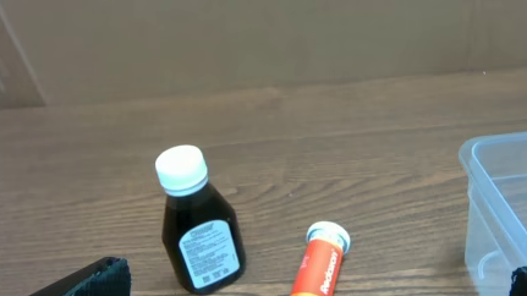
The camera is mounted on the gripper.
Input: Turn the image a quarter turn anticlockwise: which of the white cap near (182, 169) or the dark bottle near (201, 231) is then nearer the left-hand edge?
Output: the white cap
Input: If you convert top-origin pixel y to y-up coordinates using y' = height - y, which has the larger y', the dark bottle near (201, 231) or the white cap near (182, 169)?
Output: the white cap
